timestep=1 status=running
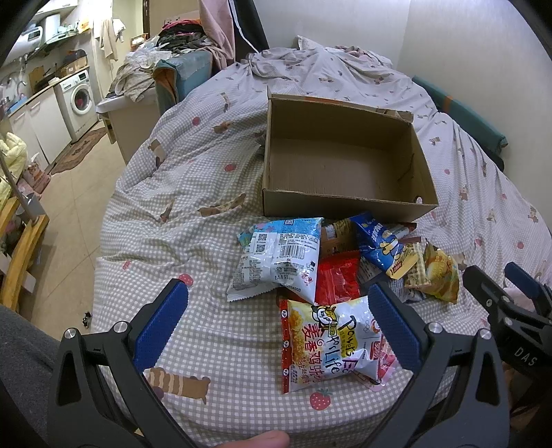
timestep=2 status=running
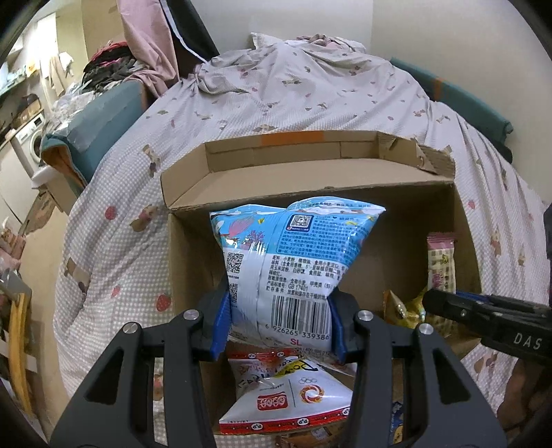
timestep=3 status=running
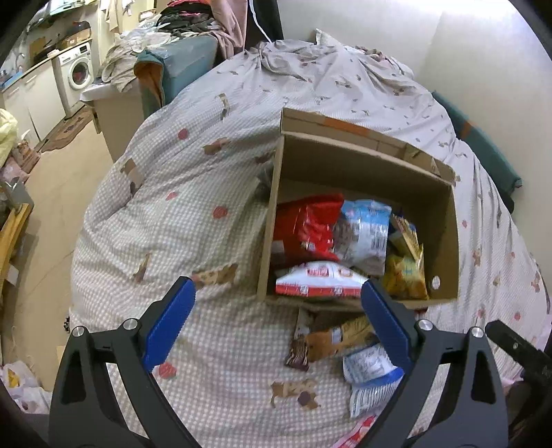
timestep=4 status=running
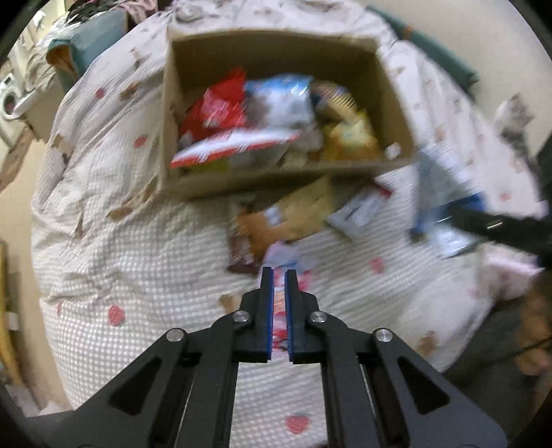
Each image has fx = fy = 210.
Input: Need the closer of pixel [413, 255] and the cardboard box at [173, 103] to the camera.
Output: the cardboard box at [173, 103]
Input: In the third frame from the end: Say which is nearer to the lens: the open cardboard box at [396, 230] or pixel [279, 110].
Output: the open cardboard box at [396, 230]
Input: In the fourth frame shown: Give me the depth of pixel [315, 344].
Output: around 6.6 cm
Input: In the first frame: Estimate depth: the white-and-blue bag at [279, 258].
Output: around 21.5 cm
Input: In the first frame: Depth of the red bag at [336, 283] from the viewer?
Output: around 22.0 cm
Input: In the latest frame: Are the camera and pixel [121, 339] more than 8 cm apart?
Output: yes
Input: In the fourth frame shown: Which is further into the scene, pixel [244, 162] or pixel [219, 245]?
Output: pixel [219, 245]
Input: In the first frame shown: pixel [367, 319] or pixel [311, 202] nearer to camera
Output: pixel [367, 319]
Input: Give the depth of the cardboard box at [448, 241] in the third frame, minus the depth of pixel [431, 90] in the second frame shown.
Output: -52.3 cm
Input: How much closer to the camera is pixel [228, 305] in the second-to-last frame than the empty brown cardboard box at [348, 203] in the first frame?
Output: 3.7 cm
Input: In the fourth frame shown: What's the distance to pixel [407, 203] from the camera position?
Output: around 27.2 cm
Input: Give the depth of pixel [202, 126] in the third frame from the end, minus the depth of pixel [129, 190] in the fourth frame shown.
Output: 27.9 cm
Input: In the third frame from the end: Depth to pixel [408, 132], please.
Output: around 46.9 cm
